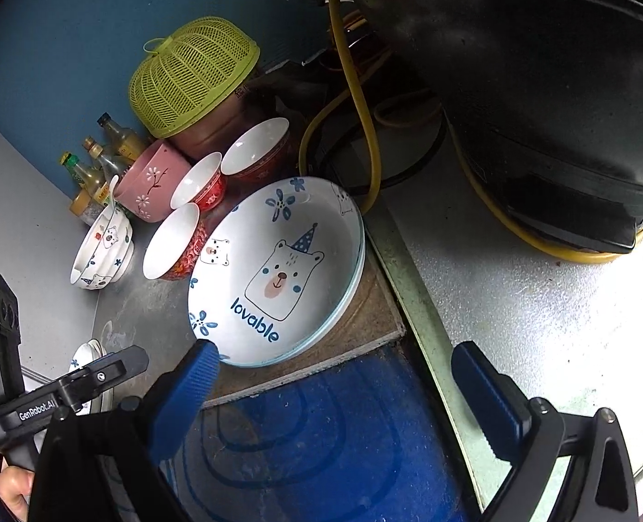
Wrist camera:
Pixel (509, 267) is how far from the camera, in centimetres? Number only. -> 16.5
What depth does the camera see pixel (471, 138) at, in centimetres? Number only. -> 15.1
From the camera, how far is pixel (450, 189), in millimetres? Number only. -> 219
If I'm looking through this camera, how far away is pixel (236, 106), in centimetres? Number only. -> 38.8
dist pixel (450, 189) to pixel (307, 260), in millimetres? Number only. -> 141
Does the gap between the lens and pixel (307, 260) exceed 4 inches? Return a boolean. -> true
